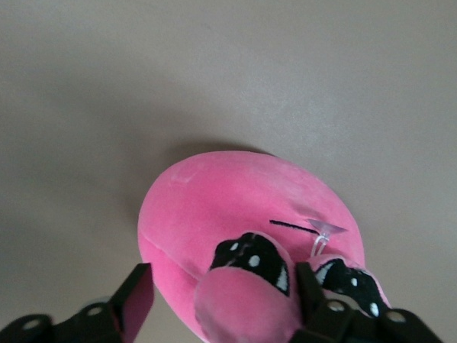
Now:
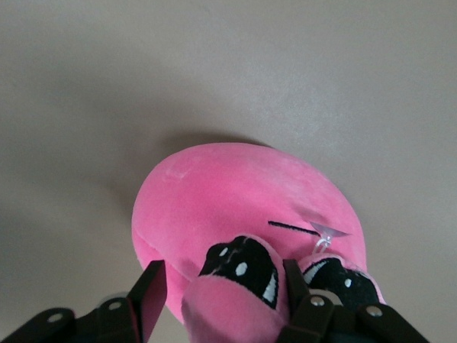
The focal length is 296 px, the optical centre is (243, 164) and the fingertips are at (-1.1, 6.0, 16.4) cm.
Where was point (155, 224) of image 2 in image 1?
[161, 226]
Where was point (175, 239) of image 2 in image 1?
[181, 239]
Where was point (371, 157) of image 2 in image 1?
[367, 166]
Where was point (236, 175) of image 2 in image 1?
[239, 178]
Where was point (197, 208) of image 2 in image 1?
[202, 209]
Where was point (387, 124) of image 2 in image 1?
[383, 134]
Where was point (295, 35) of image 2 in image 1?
[293, 50]
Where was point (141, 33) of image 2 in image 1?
[145, 49]
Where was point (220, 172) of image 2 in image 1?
[223, 175]
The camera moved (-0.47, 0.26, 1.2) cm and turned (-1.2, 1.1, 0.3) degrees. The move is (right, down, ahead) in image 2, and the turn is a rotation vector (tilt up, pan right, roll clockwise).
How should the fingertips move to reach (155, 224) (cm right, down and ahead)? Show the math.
Same point in image 1: (161, 226)
Lens distortion: small
Without the rotation = (161, 226) rotated by (1.2, -1.1, -0.3) degrees = (156, 220)
Disparity in y = 220 - 224 = -4 px, too small to triangulate
Depth ≈ 21.9 cm
Right of the camera = (x - centre x) · depth / focal length = (155 - 243) · 21.9 / 296 = -6.5 cm
Down from the camera = (y - centre y) · depth / focal length = (224 - 164) · 21.9 / 296 = 4.4 cm
Offset = (right, down, depth) - fingertips = (-6.5, 4.4, 21.9) - (-1.1, 6.0, 16.4) = (-5.4, -1.6, 5.5) cm
Between the fingers? no
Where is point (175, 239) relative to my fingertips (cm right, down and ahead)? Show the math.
Same point in image 1: (181, 239)
Lens distortion: small
Without the rotation = (181, 239) rotated by (1.2, -1.1, -0.3) degrees = (176, 233)
Disparity in y = 233 - 239 = -6 px, too small to triangulate
Depth ≈ 20.8 cm
Right of the camera = (x - centre x) · depth / focal length = (175 - 243) · 20.8 / 296 = -4.8 cm
Down from the camera = (y - centre y) · depth / focal length = (239 - 164) · 20.8 / 296 = 5.3 cm
Offset = (right, down, depth) - fingertips = (-4.8, 5.3, 20.8) - (-1.1, 6.0, 16.4) = (-3.7, -0.7, 4.4) cm
Between the fingers? no
